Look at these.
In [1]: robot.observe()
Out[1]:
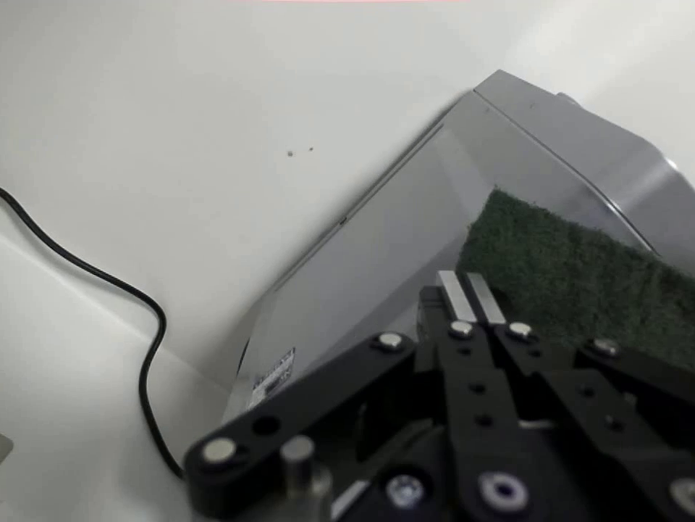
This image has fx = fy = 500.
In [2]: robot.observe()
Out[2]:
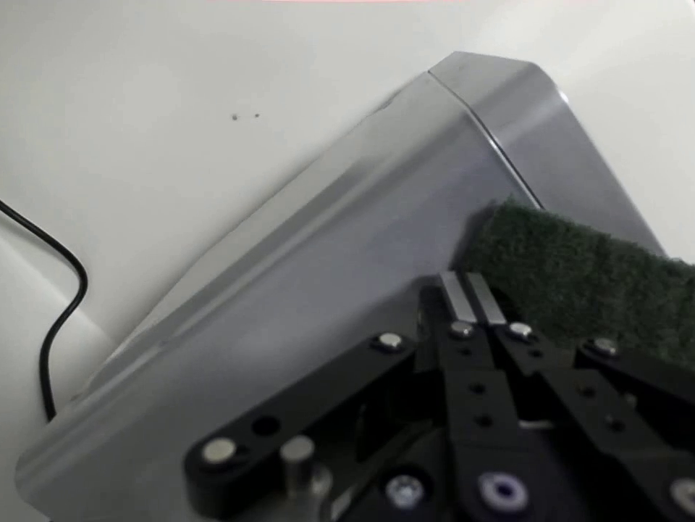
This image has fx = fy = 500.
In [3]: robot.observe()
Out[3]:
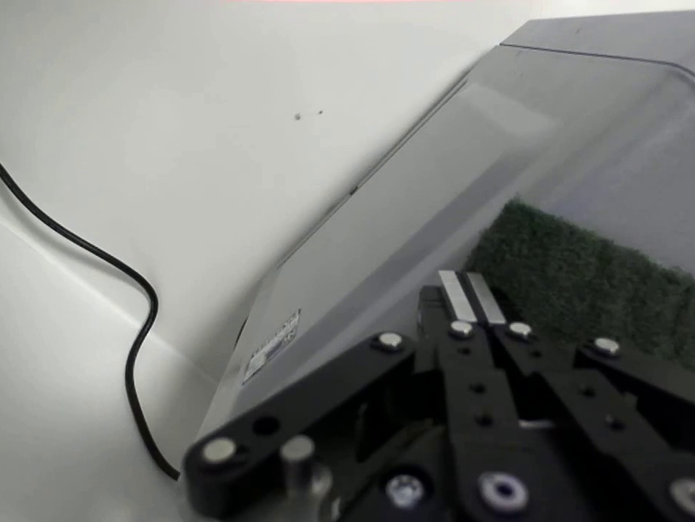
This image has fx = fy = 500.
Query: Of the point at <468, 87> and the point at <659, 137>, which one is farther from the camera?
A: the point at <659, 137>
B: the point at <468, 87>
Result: B: the point at <468, 87>
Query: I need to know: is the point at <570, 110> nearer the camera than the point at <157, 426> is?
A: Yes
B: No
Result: A: Yes
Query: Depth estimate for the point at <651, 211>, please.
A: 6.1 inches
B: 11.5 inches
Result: A: 6.1 inches
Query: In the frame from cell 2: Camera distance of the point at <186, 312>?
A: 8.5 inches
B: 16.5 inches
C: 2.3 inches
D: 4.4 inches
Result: A: 8.5 inches
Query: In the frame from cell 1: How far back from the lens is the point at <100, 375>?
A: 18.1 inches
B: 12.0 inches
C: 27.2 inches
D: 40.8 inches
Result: A: 18.1 inches
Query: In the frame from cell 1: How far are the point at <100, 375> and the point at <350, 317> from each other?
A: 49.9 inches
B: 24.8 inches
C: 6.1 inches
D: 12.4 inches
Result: D: 12.4 inches
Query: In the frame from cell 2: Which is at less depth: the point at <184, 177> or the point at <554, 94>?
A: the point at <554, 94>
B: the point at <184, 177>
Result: A: the point at <554, 94>
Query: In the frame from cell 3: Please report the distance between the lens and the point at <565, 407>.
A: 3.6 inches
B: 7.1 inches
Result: A: 3.6 inches
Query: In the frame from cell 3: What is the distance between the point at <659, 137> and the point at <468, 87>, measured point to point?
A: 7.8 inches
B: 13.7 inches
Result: A: 7.8 inches
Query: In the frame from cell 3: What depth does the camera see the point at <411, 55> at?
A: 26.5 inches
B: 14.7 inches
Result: B: 14.7 inches
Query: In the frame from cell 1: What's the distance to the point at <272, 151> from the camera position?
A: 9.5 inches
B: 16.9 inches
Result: B: 16.9 inches
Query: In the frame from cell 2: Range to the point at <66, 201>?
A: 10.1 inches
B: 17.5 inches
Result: B: 17.5 inches
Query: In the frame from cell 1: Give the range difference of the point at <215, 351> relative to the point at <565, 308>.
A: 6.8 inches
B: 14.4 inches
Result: B: 14.4 inches
